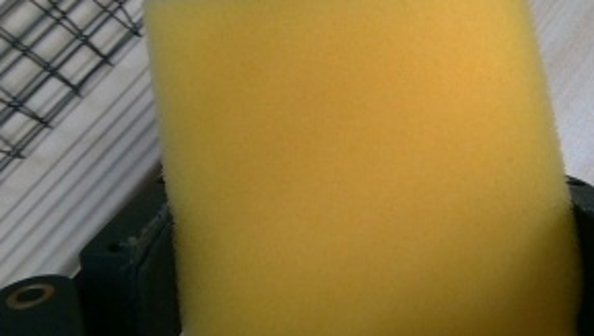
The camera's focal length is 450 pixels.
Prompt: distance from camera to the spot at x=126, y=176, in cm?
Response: 14.6 centimeters

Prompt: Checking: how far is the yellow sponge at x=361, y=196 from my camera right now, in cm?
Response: 7.5 centimeters

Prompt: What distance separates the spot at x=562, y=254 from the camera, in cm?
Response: 7.7 centimeters

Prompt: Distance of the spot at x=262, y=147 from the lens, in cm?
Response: 7.6 centimeters

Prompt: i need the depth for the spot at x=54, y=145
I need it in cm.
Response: 14.7 centimeters

